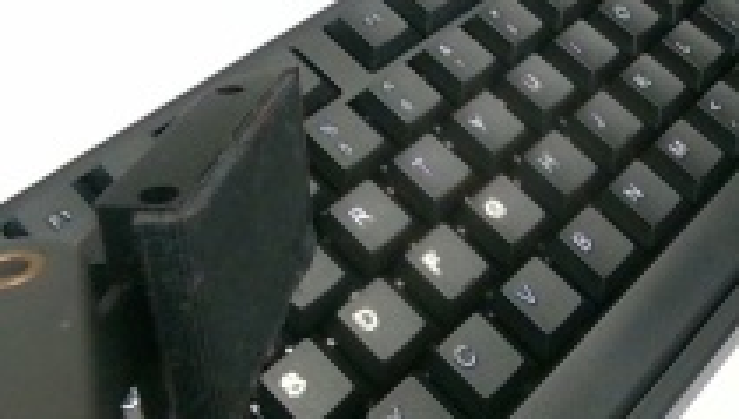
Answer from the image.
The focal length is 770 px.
<question>Estimate how far from the lens the spot at (29, 65) is. Tell me briefly.</question>
<answer>The camera is separated from the spot at (29, 65) by 21.2 cm.</answer>
<question>Depth of the spot at (385, 371) from the viewer? Tell me briefly.</question>
<answer>The spot at (385, 371) appears at a camera distance of 15.2 cm.</answer>
<question>Now find how far the spot at (374, 93) is from the spot at (5, 149). Tell me briefly.</question>
<answer>The spot at (5, 149) and the spot at (374, 93) are 9.0 cm apart.</answer>
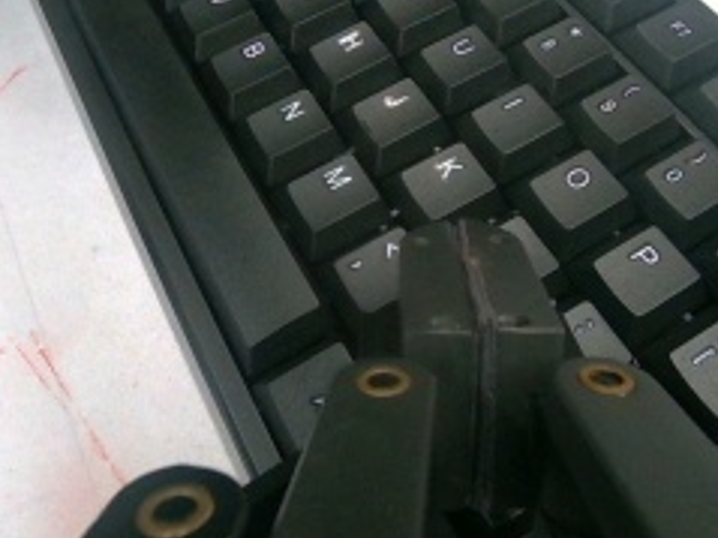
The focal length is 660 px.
<question>Estimate how far from the lens the spot at (145, 440) is. Tell me briefly.</question>
<answer>The camera is separated from the spot at (145, 440) by 12.5 cm.</answer>
<question>Depth of the spot at (593, 67) from the viewer? Tell me briefly.</question>
<answer>The spot at (593, 67) appears at a camera distance of 12.7 cm.</answer>
<question>Now find how far the spot at (689, 305) is from the spot at (386, 49). Tell me briefly.</question>
<answer>The spot at (386, 49) and the spot at (689, 305) are 7.7 cm apart.</answer>
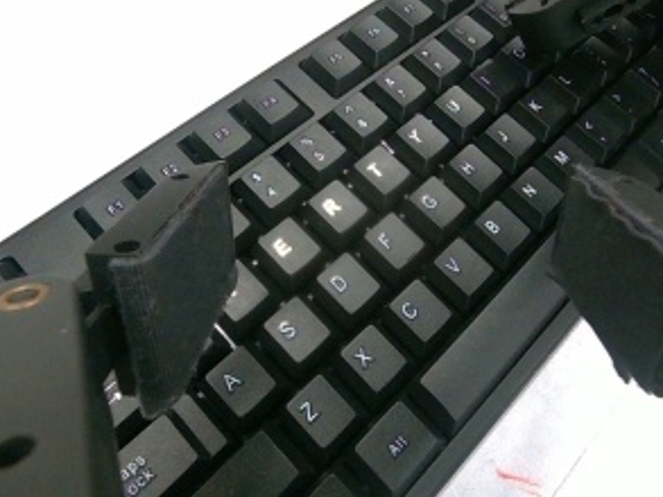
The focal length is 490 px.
<question>Estimate how far from the lens the spot at (591, 389) is. Tell me briefly.</question>
<answer>The camera is separated from the spot at (591, 389) by 14.8 cm.</answer>
<question>Depth of the spot at (336, 30) from the viewer? Tell me briefly.</question>
<answer>The spot at (336, 30) appears at a camera distance of 17.4 cm.</answer>
<question>Now find how far the spot at (186, 364) is from the spot at (155, 233). Tell me briefly.</question>
<answer>The spot at (155, 233) and the spot at (186, 364) are 2.5 cm apart.</answer>
